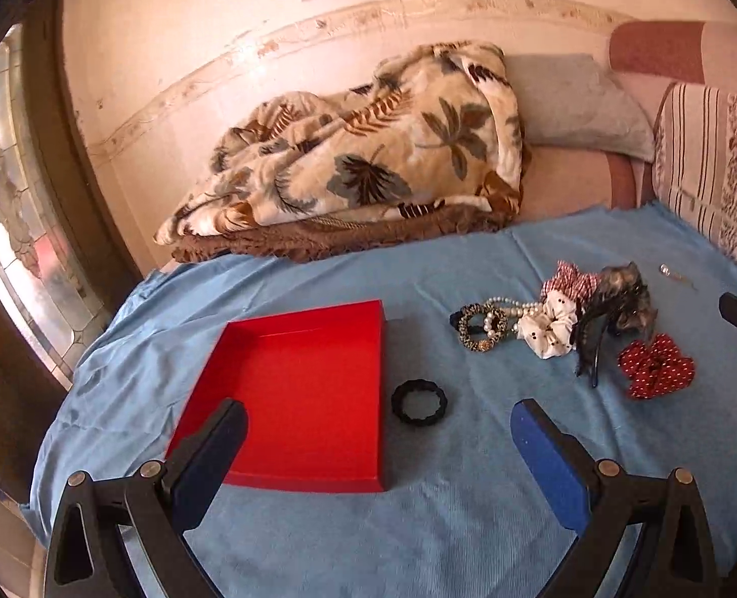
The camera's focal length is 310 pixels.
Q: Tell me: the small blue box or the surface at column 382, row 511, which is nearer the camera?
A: no small blue box in view
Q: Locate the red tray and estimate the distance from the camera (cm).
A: column 301, row 391, 34 cm
